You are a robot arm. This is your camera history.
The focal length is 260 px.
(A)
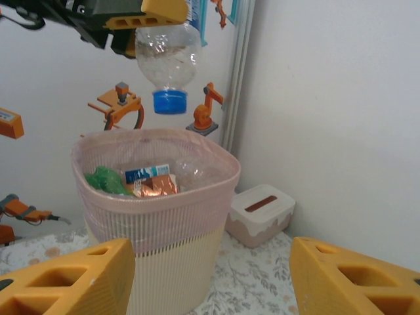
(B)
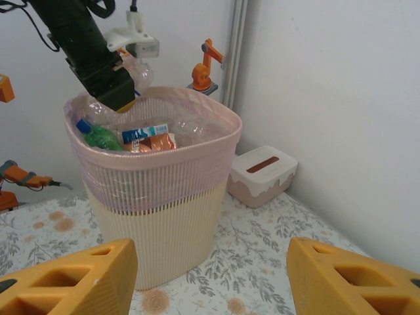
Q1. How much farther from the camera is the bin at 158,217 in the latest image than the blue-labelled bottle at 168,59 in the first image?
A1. 15.4 cm

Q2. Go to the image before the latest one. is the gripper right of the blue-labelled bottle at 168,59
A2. Yep

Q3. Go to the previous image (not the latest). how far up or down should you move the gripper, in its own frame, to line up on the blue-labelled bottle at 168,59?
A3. Up: 5.0 cm

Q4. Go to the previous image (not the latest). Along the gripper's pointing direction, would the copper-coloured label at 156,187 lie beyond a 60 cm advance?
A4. Nope

